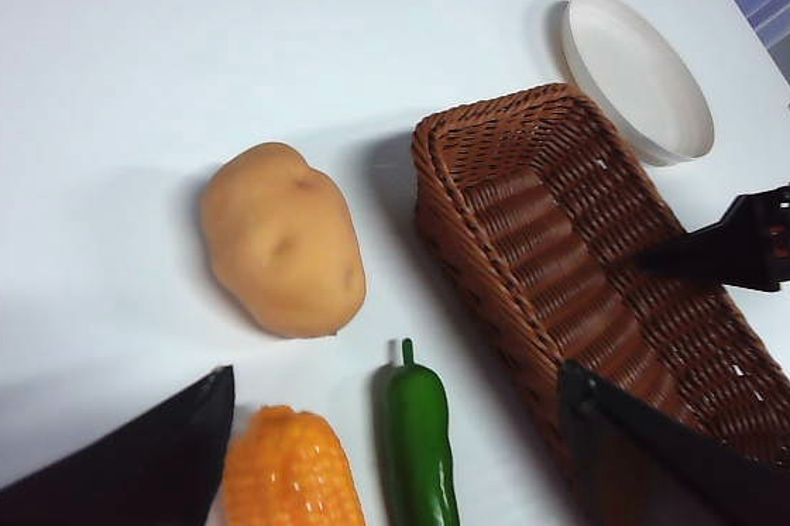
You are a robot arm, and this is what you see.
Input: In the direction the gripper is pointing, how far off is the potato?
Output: 0.139 meters.
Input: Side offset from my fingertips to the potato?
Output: Left: 0.047 meters.
